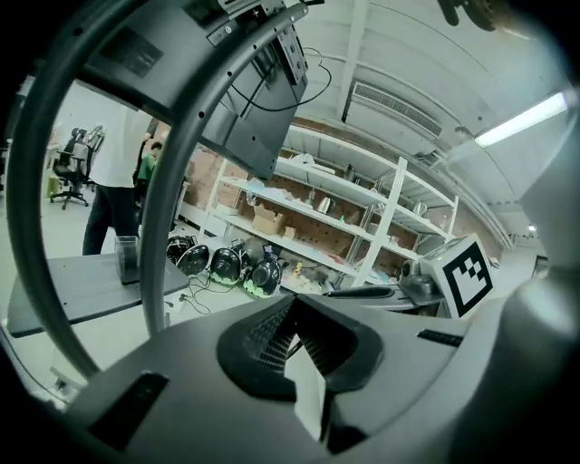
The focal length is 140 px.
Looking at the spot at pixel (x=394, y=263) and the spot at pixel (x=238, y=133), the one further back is the spot at pixel (x=394, y=263).
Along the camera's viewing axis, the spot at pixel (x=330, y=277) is 2.0 metres out.
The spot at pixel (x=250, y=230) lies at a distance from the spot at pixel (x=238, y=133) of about 1.3 metres.
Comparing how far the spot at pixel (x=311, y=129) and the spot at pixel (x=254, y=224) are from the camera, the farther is the spot at pixel (x=311, y=129).
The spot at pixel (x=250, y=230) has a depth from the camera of 1.5 metres.
